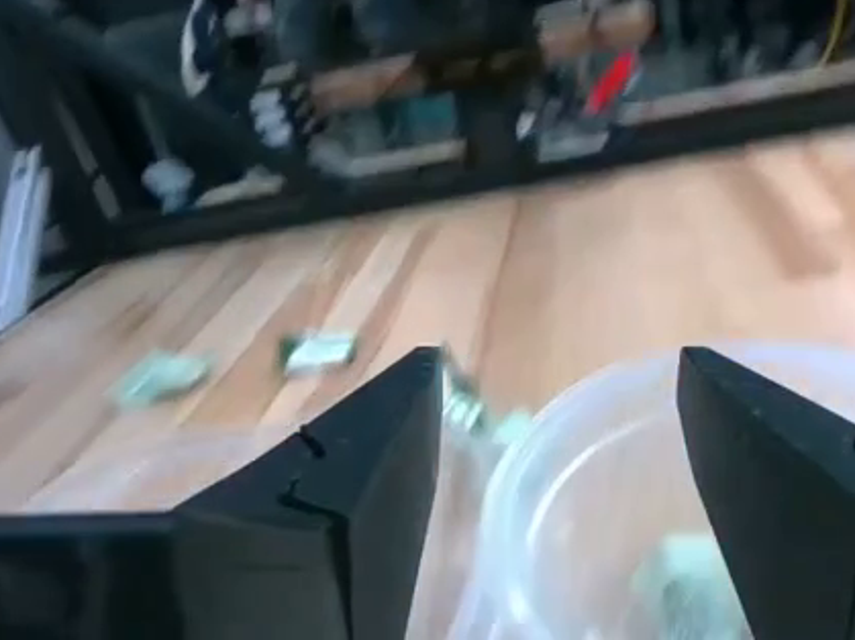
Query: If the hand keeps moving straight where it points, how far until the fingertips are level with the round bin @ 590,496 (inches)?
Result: 1.5 in.
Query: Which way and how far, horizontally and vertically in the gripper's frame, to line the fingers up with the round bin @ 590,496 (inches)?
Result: 0.4 in to the right and 2.1 in down.
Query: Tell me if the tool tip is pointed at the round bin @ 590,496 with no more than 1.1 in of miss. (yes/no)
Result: No.
